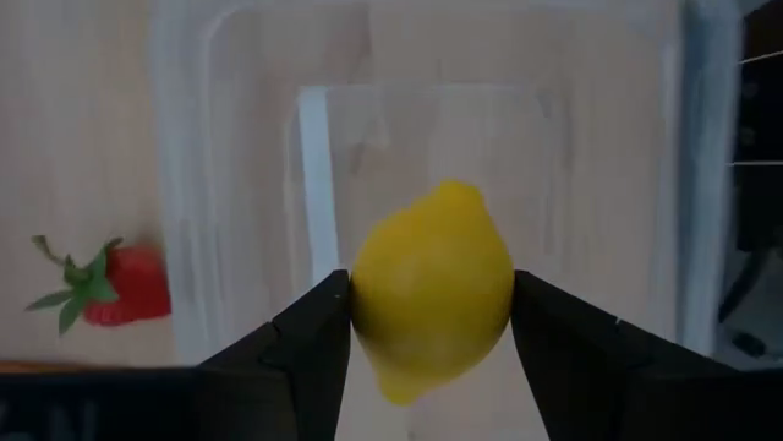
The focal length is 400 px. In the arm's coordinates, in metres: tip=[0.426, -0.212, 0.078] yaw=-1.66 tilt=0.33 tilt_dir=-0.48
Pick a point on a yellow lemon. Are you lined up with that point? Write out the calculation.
Yellow lemon: pixel (431, 292)
Going straight down, the gripper lands at: (430, 293)
Gap right in the image ≈ -0.003 m
Gap up in the image ≈ 0.005 m
Image right, in the arm's axes = (cos(yaw), sin(yaw)) = (cos(-1.66), sin(-1.66)) = (-0.089, -0.996)
Image up, in the arm's axes = (-sin(yaw), cos(yaw)) = (0.996, -0.089)
Move = gap right × image right + gap up × image up = -0.003 × (-0.089, -0.996) + 0.005 × (0.996, -0.089) = (0.005, 0.003) m
New position = tip + move = (0.426, -0.212) + (0.005, 0.003) = (0.431, -0.209) m
Length of the move = √(0.005² + 0.003²) = 0.006 m
Lined up (within 0.02 m)? 0.006 < 0.02, so yes
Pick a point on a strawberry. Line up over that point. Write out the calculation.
Strawberry: pixel (116, 284)
Going straight down, the gripper lands at: (430, 293)
Gap right in the image ≈ -0.109 m
Gap up in the image ≈ -0.005 m (measured in the arm's xy plane; from this camera angle, the point appears above the landing spot)
Image right, in the arm's axes = (cos(yaw), sin(yaw)) = (cos(-1.66), sin(-1.66)) = (-0.089, -0.996)
Image up, in the arm's axes = (-sin(yaw), cos(yaw)) = (0.996, -0.089)
Move = gap right × image right + gap up × image up = -0.109 × (-0.089, -0.996) + (-0.005) × (0.996, -0.089) = (0.005, 0.109) m
New position = tip + move = (0.426, -0.212) + (0.005, 0.109) = (0.431, -0.103) m
Length of the move = √(0.005² + 0.109²) = 0.109 m
Lined up before moving (within 0.02 m)? 0.109 ≥ 0.02, so no
